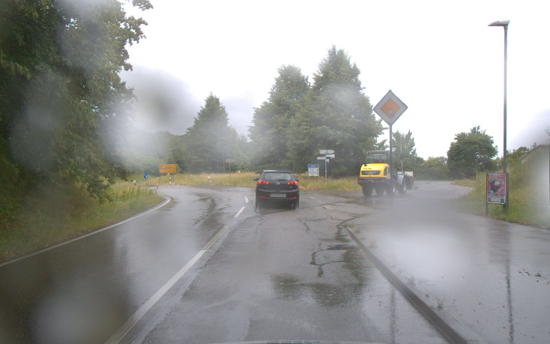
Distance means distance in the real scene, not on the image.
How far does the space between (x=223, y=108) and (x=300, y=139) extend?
31.3 metres

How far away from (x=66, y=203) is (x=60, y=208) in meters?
0.66

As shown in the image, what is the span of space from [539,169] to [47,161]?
51.8 feet

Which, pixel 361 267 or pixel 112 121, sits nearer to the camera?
pixel 361 267

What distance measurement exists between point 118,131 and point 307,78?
34697 mm

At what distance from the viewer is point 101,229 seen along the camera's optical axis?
12405mm

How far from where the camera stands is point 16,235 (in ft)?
37.7

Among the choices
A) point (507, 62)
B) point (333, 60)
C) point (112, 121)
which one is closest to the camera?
point (333, 60)

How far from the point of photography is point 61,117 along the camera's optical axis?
11341 millimetres

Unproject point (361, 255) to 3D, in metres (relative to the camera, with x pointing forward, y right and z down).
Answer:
(8.53, 1.51, 1.52)

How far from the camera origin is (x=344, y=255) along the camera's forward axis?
871 cm

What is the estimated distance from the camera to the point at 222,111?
6833 centimetres

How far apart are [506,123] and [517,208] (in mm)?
2346

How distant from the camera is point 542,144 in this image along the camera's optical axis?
1686 cm

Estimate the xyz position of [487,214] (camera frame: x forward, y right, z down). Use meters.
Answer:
(13.91, 6.25, 1.31)

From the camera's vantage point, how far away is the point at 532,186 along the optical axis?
14.6m

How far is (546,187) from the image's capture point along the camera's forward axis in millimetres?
12643

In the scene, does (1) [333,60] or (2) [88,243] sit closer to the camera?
(2) [88,243]

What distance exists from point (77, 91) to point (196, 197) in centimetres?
1410

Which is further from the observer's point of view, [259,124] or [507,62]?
[259,124]

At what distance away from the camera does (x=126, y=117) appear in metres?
16.7

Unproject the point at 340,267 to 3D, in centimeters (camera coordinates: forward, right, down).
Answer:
(765, 100, 154)

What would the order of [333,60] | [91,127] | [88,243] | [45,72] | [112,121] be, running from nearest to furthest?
[45,72], [88,243], [333,60], [91,127], [112,121]
